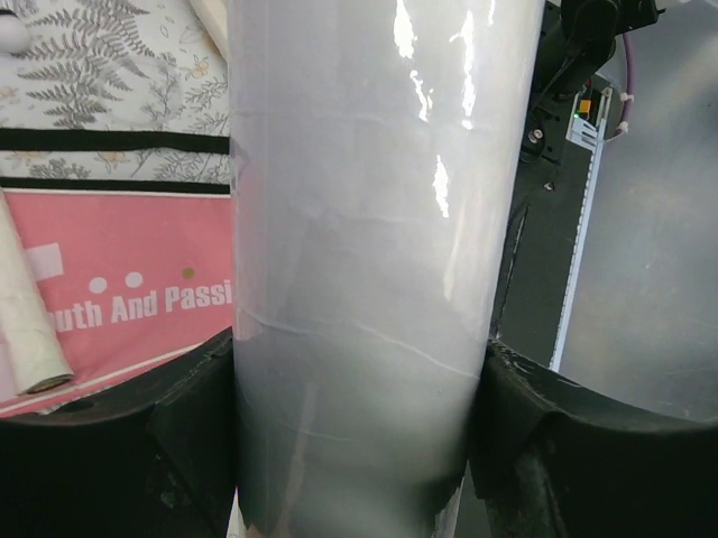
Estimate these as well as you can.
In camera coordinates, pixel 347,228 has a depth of 3.0 inches.
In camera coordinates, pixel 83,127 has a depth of 13.6 inches.
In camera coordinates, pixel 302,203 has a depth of 3.0 inches.
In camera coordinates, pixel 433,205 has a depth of 3.1 inches.
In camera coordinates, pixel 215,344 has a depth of 4.5 inches.
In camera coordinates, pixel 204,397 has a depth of 3.7 inches.
